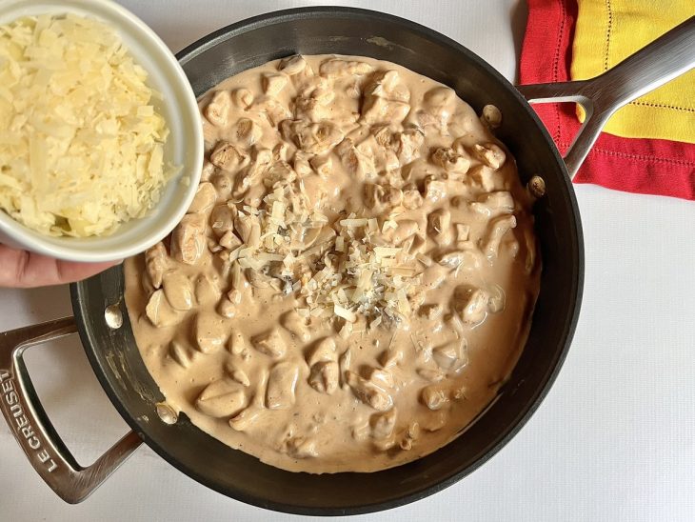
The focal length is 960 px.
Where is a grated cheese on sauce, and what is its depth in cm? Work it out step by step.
Location: (330, 259)
Opposite edges: (239, 211), (410, 307)
Apparent span = sqrt((410 - 239)^2 + (307 - 211)^2) = 196 px
Real span ≈ 11.6 cm
Depth = focal length * real span / apparent span = 960 * 11.6 / 196 = 56.8 cm
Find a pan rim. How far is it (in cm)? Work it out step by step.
Location: (527, 406)
Opposite edges: (322, 512), (402, 21)
Apparent span = sqrt((402 - 322)^2 + (512 - 21)^2) = 497 px
Real span ≈ 28.8 cm
Depth = focal length * real span / apparent span = 960 * 28.8 / 497 = 55.6 cm
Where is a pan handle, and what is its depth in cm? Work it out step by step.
Location: (620, 85)
Opposite edges: (565, 157), (694, 37)
Apparent span = sqrt((694 - 565)^2 + (157 - 37)^2) = 176 px
Real span ≈ 10.5 cm
Depth = focal length * real span / apparent span = 960 * 10.5 / 176 = 57.3 cm
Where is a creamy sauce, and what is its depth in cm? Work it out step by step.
Location: (340, 268)
Opposite edges: (260, 456), (420, 76)
Apparent span = sqrt((420 - 260)^2 + (456 - 76)^2) = 412 px
Real span ≈ 25.0 cm
Depth = focal length * real span / apparent span = 960 * 25.0 / 412 = 58.3 cm
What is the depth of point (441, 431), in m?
0.591
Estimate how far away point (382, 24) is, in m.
0.590
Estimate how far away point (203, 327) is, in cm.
57.2
